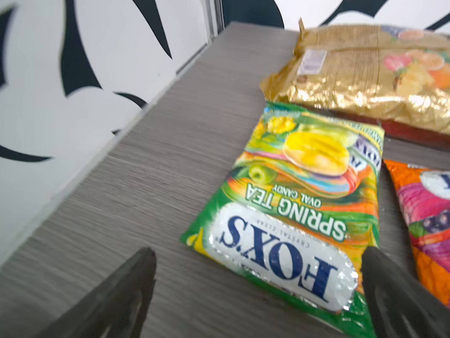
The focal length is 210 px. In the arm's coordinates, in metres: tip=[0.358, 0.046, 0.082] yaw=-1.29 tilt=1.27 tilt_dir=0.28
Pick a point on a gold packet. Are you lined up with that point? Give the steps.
Gold packet: pixel (421, 82)
Spot straight below the gripper: (252, 299)
Gap right in the image ≈ 0.155 m
Gap up in the image ≈ 0.143 m
Image right, in the arm's axes = (cos(yaw), sin(yaw)) = (cos(-1.29), sin(-1.29)) = (0.277, -0.961)
Image up, in the arm's axes = (-sin(yaw), cos(yaw)) = (0.961, 0.277)
Move = gap right * image right + gap up * image up = 0.155 * (0.277, -0.961) + 0.143 * (0.961, 0.277) = (0.180, -0.109) m
Target = tip + move = (0.358, 0.046) + (0.180, -0.109) = (0.538, -0.063) m
Length of the move = sqrt(0.180^2 + (-0.109)^2) = 0.210 m
Lined up (within 0.02 m)? 0.210 >= 0.02, so no
